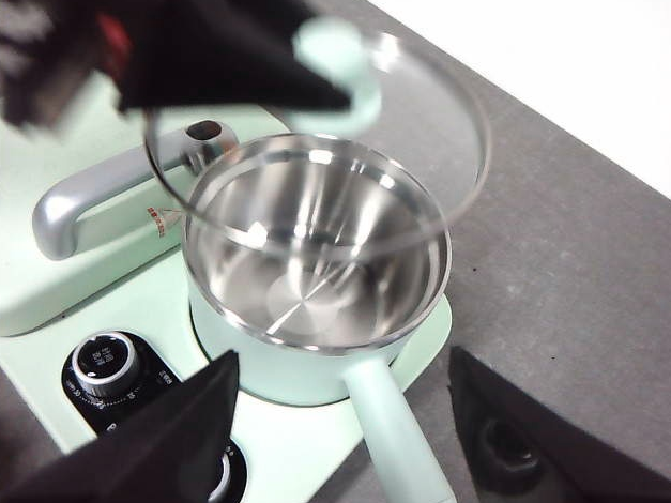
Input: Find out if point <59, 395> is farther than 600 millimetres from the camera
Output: no
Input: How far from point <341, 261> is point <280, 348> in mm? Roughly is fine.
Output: roughly 130 millimetres
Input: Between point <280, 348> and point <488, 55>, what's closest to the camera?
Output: point <280, 348>
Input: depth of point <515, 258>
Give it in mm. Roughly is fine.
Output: roughly 487 millimetres
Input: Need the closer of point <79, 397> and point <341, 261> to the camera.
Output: point <79, 397>
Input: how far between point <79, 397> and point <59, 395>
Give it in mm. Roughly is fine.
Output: roughly 12 millimetres
